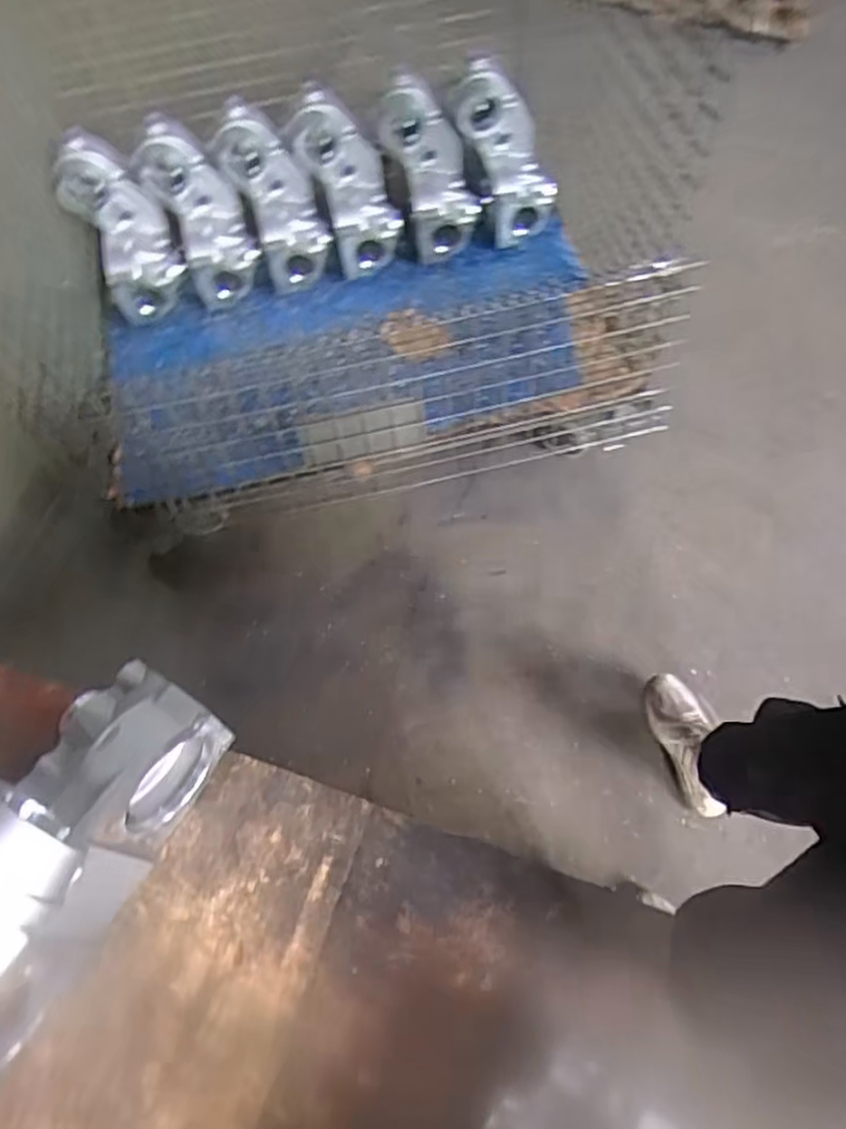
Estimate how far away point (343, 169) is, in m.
1.547
